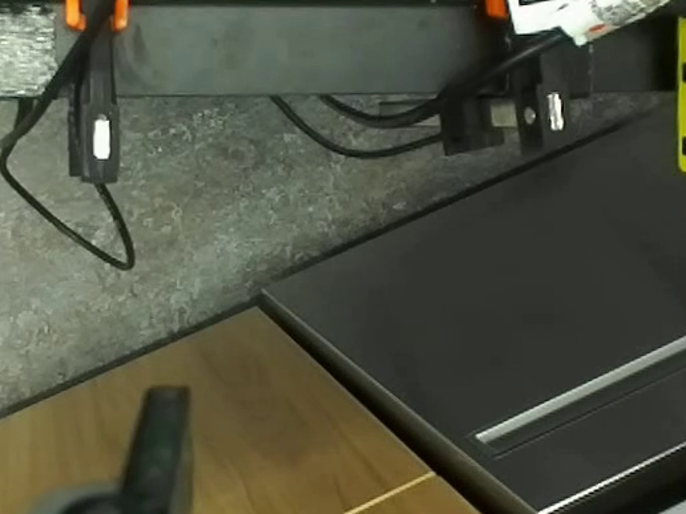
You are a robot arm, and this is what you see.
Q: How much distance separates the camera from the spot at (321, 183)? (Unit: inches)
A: Looks like 51.4 in.
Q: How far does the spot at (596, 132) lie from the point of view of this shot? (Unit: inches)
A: That's 52.5 in.
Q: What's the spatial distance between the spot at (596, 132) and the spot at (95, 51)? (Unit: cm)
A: I get 100.6 cm.
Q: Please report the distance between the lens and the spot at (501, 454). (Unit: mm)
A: Depth: 598 mm.
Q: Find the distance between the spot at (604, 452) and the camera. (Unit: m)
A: Somewhere near 0.560 m.
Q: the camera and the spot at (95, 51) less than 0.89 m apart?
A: Yes.
